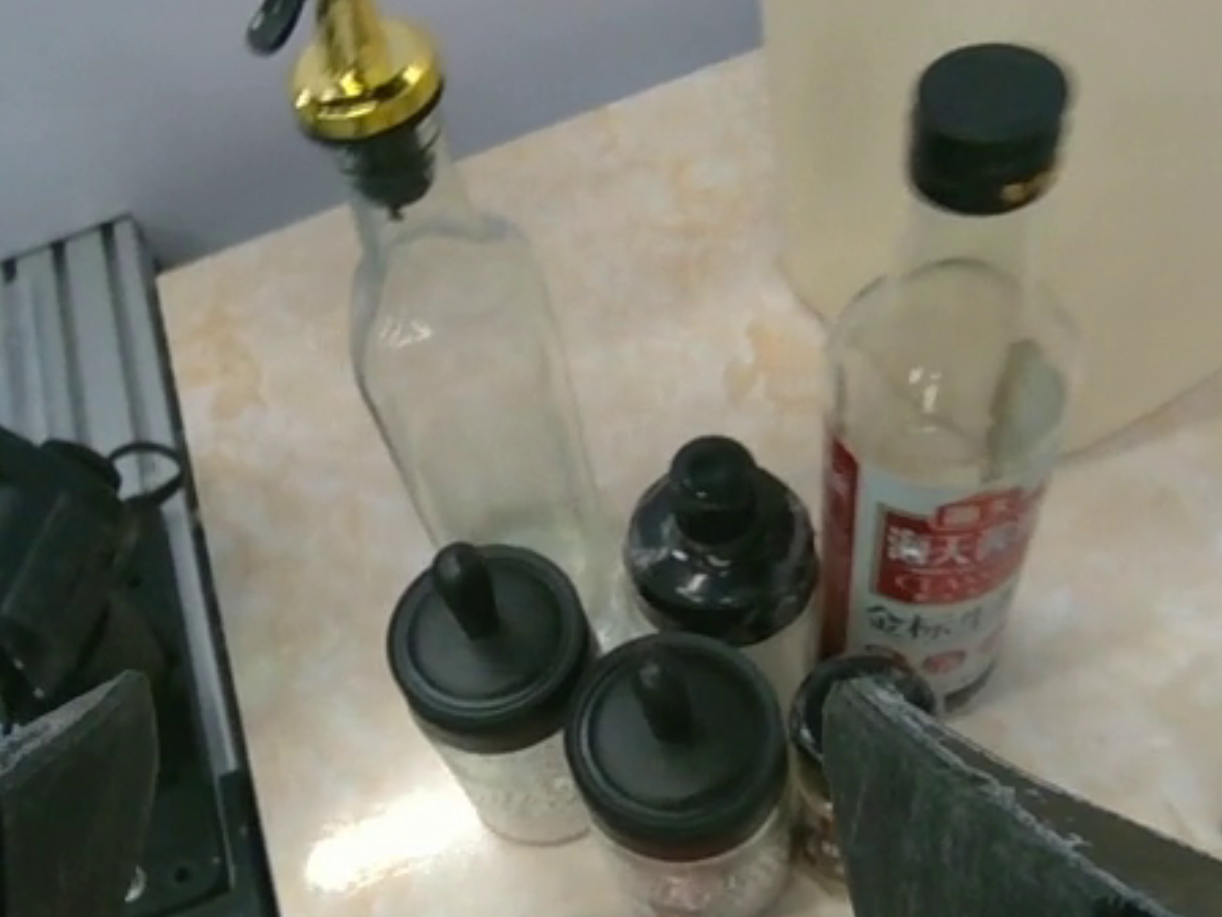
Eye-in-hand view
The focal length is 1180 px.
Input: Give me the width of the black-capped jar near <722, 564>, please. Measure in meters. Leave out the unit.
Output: 0.061
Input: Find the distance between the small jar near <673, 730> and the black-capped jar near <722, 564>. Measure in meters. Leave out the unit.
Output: 0.056
